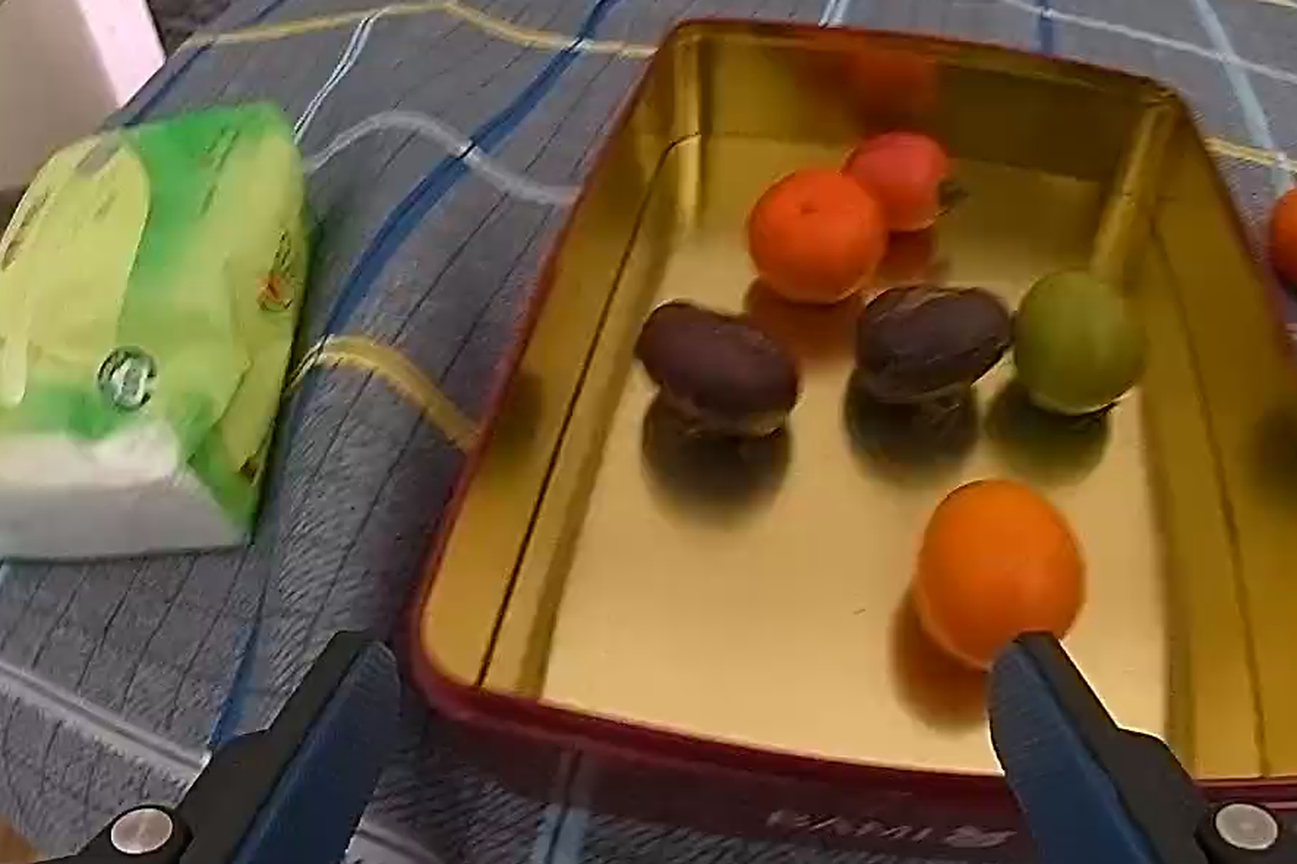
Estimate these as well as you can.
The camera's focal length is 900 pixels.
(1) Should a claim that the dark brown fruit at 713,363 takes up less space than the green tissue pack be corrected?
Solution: no
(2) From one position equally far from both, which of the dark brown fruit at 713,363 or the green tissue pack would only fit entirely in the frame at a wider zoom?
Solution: the green tissue pack
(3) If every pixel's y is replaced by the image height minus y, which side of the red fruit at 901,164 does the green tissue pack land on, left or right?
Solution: left
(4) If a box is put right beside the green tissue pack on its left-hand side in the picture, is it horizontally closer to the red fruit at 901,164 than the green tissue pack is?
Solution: no
